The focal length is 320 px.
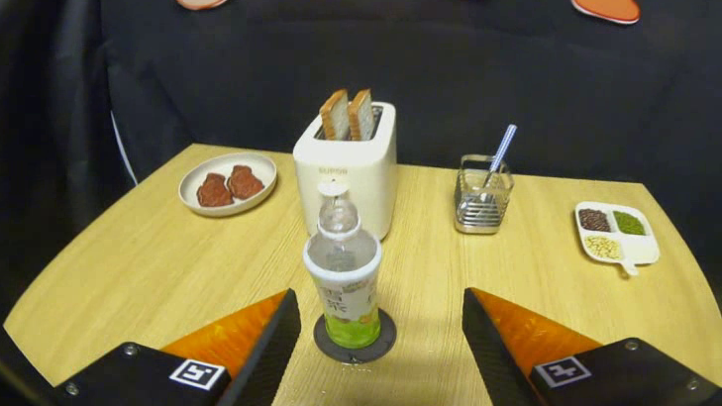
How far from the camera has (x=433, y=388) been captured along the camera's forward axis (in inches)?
10.68

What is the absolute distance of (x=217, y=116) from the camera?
762 mm

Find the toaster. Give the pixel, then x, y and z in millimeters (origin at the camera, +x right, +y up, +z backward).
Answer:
(347, 176), at (-16, 34, -367)

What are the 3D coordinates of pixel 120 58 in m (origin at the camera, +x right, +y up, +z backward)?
(-0.795, 0.490, -0.728)

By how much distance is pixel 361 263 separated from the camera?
0.204 meters

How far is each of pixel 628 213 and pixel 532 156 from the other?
0.786 feet

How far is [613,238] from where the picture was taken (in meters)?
0.385

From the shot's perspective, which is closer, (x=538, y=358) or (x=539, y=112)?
(x=538, y=358)

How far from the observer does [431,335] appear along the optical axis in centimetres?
32.8

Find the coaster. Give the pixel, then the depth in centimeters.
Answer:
(356,354), 30.6 centimeters

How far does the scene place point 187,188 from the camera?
0.554 metres

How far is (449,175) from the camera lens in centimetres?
59.3

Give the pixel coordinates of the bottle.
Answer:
[342, 271]

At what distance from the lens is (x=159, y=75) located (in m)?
0.732

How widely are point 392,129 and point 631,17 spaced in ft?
1.692

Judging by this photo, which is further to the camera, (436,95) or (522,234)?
(436,95)

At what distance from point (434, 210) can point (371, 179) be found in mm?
179

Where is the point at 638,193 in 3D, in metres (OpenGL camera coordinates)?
(0.573, -0.001, -0.494)

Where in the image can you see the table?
(156, 262)

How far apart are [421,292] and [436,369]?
0.382ft

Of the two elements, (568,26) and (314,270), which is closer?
(314,270)
